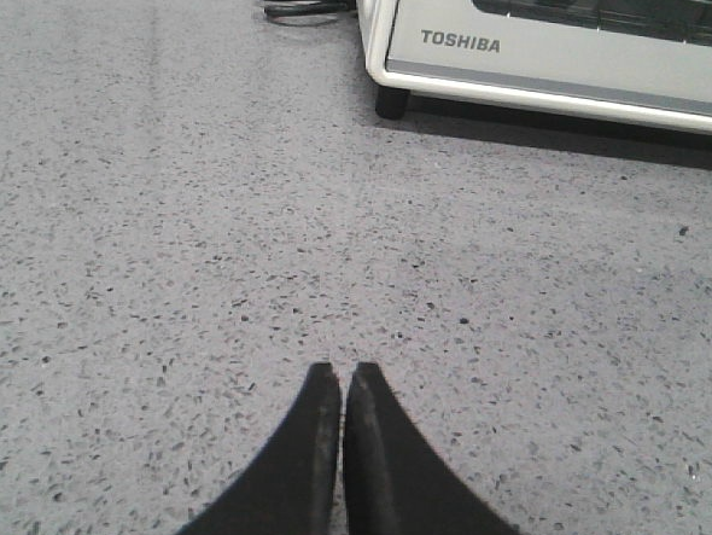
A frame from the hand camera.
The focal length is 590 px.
Input: which is nearer, the point at (x=437, y=133) or the point at (x=169, y=460)
Output: The point at (x=169, y=460).
Input: which is nearer, the point at (x=179, y=325) or the point at (x=264, y=179)
Output: The point at (x=179, y=325).
Input: which is nearer, the point at (x=443, y=203) or the point at (x=567, y=453)
Output: The point at (x=567, y=453).
Input: The point at (x=169, y=460) and the point at (x=437, y=133): distance?
Output: 238 millimetres.
Input: What is the distance between the point at (x=264, y=179) and the point at (x=179, y=325), measured point to point?
Output: 99 millimetres.
